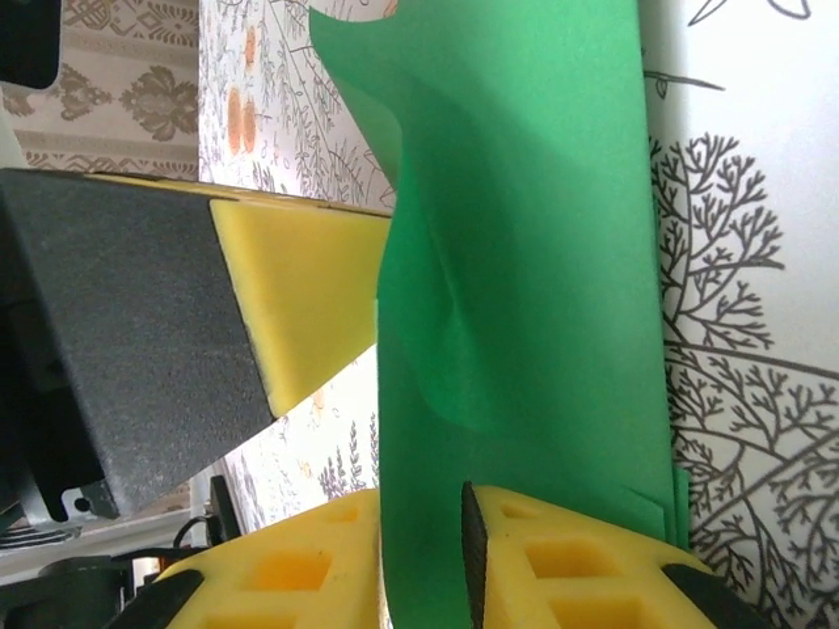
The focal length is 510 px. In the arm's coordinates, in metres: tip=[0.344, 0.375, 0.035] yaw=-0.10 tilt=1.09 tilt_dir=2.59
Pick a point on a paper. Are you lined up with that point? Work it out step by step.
Paper: at (538, 236)
Going straight down, the gripper lands at: (429, 509)
Error right in the picture ≈ 0.015 m
Error up in the picture ≈ 0.049 m
Picture right, in the arm's axes = (cos(yaw), sin(yaw)) = (cos(-0.10), sin(-0.10)) = (0.995, -0.100)
Picture up, in the arm's axes = (-sin(yaw), cos(yaw)) = (0.100, 0.995)
Move = error right * picture right + error up * picture up = 0.015 * (0.995, -0.100) + 0.049 * (0.100, 0.995) = (0.020, 0.047) m
Goal = tip + move = (0.344, 0.375) + (0.020, 0.047) = (0.364, 0.422) m
Distance to move = sqrt(0.020^2 + 0.047^2) = 0.051 m
Lined up (within 0.02 m)? 0.051 >= 0.02, so no
